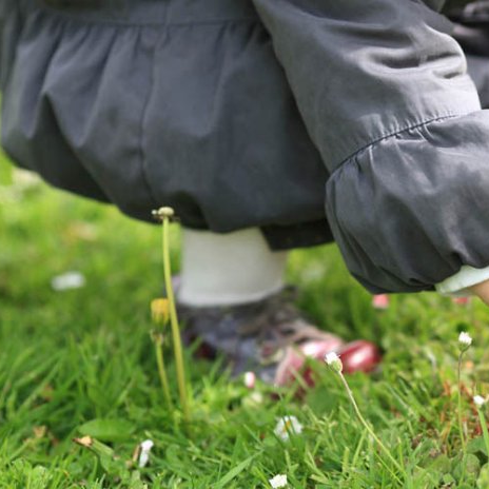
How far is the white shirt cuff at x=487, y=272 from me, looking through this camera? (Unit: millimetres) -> Maybe 872 mm.
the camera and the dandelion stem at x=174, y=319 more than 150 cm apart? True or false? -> False
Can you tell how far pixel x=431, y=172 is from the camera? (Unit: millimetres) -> 859 mm, roughly.
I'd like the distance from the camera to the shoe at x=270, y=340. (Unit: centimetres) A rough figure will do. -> 108 cm, roughly.
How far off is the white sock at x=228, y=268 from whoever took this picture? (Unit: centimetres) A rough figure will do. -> Looks like 110 cm.
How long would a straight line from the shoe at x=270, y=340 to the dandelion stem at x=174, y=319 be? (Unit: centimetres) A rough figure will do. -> Somewhere around 17 cm.
